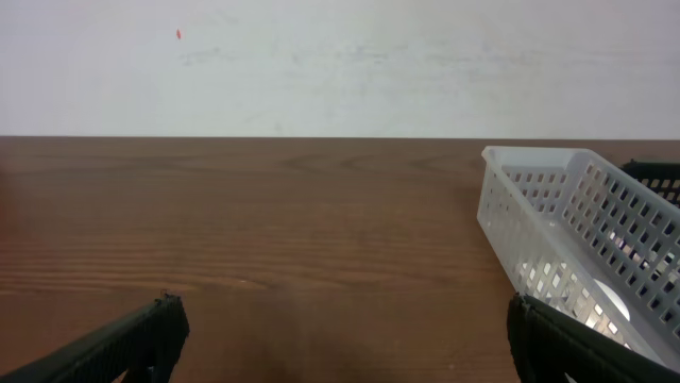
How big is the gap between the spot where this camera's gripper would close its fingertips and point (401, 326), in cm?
21.4

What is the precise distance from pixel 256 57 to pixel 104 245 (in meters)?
0.34

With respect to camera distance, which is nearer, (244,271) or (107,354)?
(107,354)

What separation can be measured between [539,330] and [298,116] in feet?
1.81

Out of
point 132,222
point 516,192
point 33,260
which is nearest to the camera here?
point 516,192

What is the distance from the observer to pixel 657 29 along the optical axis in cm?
56.1

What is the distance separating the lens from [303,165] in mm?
525

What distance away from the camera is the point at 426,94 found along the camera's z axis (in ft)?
1.92

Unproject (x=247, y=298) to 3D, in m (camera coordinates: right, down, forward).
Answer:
(-0.085, 0.094, 0.307)

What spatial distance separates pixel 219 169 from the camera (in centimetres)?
50.4

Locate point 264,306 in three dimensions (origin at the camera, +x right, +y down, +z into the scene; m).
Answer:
(-0.068, 0.099, 0.300)

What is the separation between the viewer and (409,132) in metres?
0.62

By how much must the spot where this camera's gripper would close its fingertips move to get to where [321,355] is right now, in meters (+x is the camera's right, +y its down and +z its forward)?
(-0.015, 0.091, 0.168)

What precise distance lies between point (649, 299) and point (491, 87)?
399 millimetres

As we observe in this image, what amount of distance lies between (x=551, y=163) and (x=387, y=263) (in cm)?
22.0

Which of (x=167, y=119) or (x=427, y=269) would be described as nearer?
(x=427, y=269)

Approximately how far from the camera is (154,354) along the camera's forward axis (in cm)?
8.2

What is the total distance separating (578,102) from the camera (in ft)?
2.02

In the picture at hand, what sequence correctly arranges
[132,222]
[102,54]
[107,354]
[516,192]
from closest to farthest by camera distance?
1. [107,354]
2. [516,192]
3. [132,222]
4. [102,54]

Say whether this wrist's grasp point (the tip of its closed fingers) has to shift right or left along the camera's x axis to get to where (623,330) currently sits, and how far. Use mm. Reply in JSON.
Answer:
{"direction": "right", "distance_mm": 159}

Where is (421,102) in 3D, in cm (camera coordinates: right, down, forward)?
(13.5, -15.4, 59.2)

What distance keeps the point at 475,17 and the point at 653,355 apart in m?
0.50

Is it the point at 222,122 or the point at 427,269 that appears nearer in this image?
the point at 427,269

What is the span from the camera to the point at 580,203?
1.252 feet

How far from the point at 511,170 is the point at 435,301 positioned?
0.601 ft

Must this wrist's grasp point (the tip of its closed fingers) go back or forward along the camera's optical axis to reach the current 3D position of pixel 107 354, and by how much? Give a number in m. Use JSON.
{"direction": "back", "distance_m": 0.029}

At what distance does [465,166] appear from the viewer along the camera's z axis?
1.768 ft
